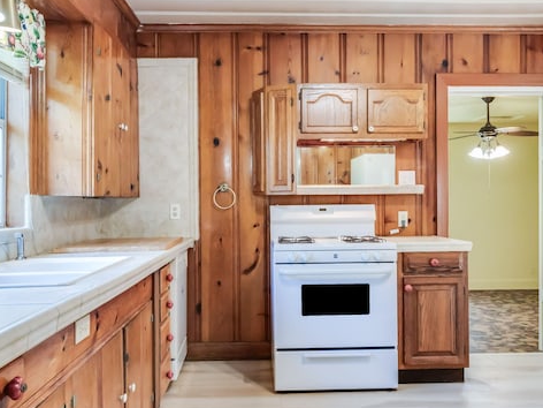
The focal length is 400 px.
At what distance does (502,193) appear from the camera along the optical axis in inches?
211

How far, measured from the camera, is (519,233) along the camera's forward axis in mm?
5365

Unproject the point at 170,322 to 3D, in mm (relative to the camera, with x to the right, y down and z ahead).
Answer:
(-599, 700, 2408)

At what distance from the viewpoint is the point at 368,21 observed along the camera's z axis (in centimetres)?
288

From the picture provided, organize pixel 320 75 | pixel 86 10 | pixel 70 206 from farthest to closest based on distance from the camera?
pixel 320 75
pixel 70 206
pixel 86 10

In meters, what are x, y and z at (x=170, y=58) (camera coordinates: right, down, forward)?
(-0.73, -1.06, 2.93)

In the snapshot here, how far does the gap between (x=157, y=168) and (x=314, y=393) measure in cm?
184

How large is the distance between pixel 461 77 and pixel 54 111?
2716 millimetres

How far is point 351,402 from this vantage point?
2318 mm

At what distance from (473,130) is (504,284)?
6.77 ft

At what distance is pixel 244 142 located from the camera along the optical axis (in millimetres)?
2960

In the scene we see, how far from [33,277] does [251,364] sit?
179 centimetres

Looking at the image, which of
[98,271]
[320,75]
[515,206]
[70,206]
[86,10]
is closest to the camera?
[98,271]

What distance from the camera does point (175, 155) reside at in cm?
294

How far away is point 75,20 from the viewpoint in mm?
2027

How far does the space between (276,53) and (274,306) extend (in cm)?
179

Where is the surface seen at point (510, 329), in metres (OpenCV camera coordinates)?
(2.13, 1.12, 3.64)

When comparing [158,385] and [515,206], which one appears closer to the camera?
[158,385]

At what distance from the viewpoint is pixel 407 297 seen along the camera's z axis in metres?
2.52

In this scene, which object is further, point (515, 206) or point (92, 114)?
point (515, 206)

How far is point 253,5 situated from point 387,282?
6.43 ft

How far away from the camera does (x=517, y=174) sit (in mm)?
5359

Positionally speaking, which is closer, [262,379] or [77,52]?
[77,52]
